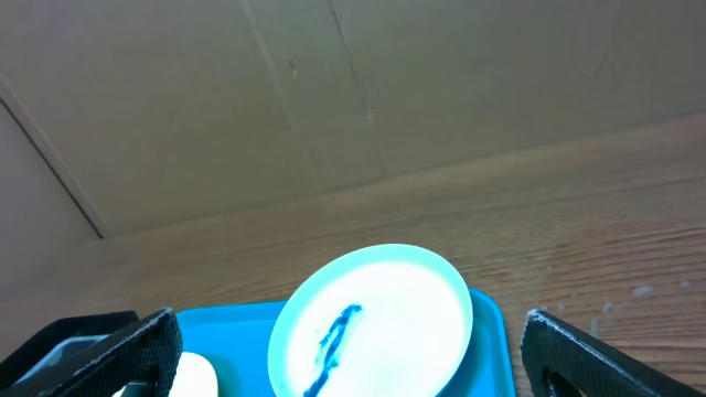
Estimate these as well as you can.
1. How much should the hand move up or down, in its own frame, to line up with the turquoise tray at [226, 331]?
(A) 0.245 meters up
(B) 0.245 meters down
(B) 0.245 meters down
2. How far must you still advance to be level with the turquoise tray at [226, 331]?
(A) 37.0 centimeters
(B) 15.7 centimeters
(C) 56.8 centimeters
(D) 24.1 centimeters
(D) 24.1 centimeters
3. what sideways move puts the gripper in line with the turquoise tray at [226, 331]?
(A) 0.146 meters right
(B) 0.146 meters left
(B) 0.146 meters left
